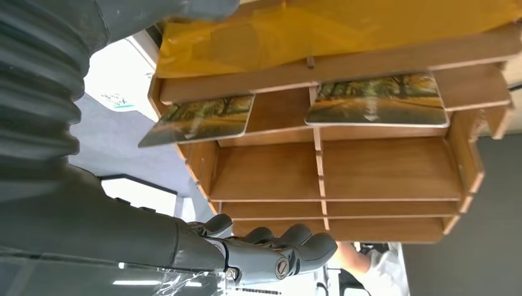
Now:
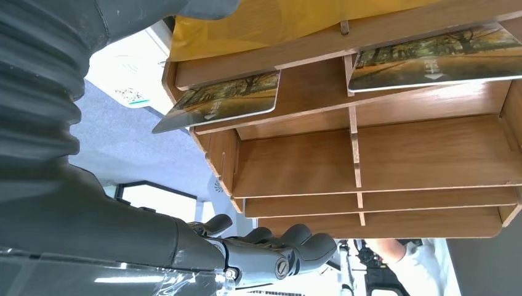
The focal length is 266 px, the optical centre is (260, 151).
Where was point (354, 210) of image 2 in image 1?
[319, 216]
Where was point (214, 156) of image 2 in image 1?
[193, 162]
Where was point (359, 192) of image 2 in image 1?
[323, 201]
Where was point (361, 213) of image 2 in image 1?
[325, 218]
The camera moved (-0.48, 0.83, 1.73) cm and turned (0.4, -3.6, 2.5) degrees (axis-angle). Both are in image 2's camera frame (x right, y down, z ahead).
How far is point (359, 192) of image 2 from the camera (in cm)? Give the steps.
Match in image 1: (323, 201)
Lens distortion: small
Without the rotation = (323, 201) rotated by (-0.4, 3.6, -2.5) degrees = (343, 201)
Shift in x = 343 - 359 = -16 px
Pixels from centre = 343 - 260 = 83 px
Depth = (focal length × move right - pixels from centre × move ahead) / shift = (266 × (-0.48) - 83 × 1.73) / (-16) = (-127.68 - 143.59) / (-16) = -271.27 / (-16) = 17.0 cm
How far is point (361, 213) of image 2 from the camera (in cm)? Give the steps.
Match in image 1: (325, 218)
Lens distortion: small
Without the rotation = (325, 218) rotated by (-0.4, 3.6, -2.5) degrees = (346, 218)
Shift in x = 346 - 361 = -15 px
Pixels from centre = 346 - 260 = 86 px
Depth = (focal length × move right - pixels from centre × move ahead) / shift = (266 × (-0.48) - 86 × 1.73) / (-15) = (-127.68 - 148.78) / (-15) = -276.46 / (-15) = 18.4 cm
